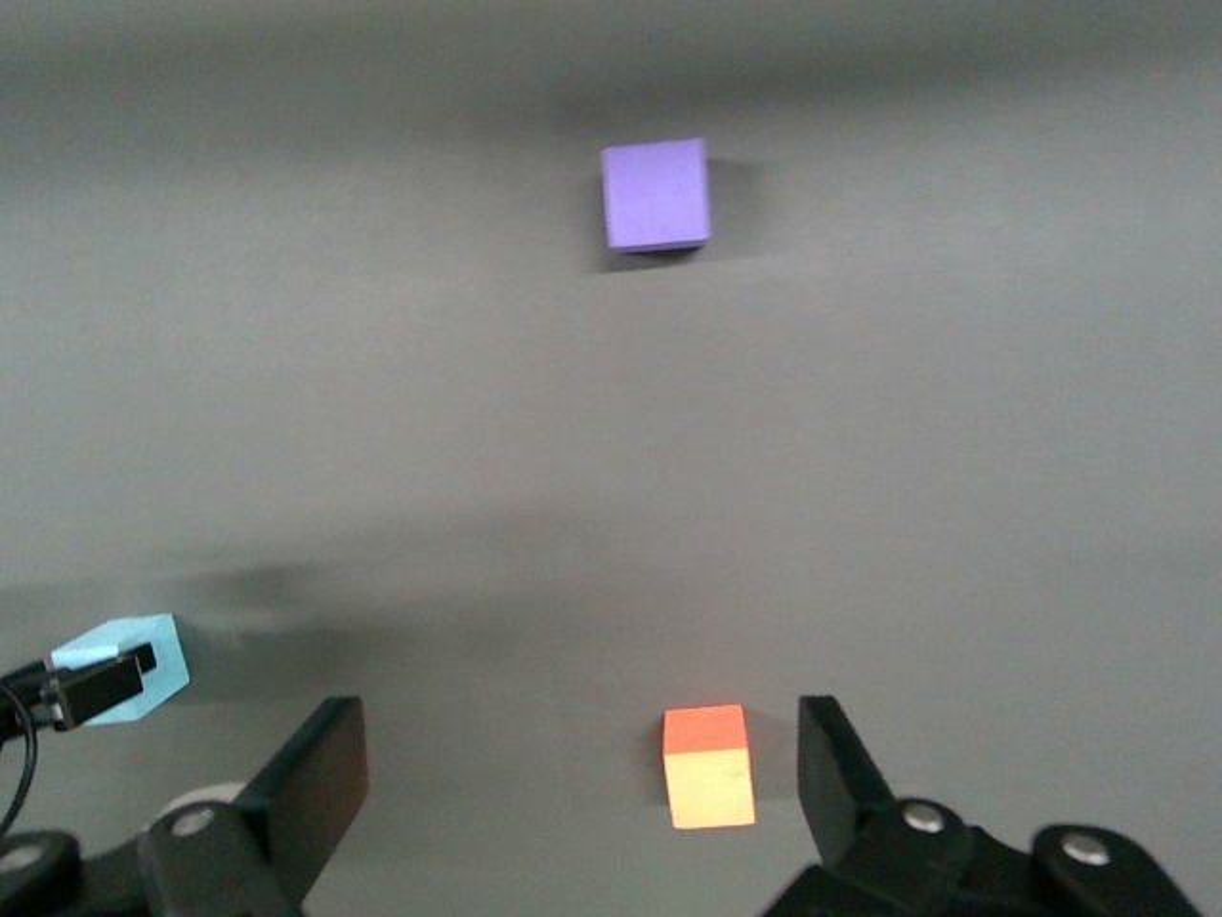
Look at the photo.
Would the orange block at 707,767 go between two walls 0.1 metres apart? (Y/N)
Y
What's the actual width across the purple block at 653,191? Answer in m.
The width of the purple block at 653,191 is 0.066 metres.
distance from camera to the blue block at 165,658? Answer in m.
Along the camera's viewing axis, the blue block at 165,658 is 0.590 metres out.
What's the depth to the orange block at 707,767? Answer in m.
The distance from the camera to the orange block at 707,767 is 0.533 metres.
